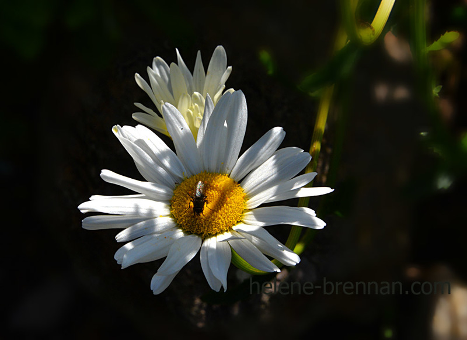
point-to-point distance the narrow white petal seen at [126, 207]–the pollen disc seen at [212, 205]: 2.5 cm
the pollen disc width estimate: 2.2 cm
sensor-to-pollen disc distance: 19.3 cm
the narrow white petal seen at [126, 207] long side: 2.7 cm
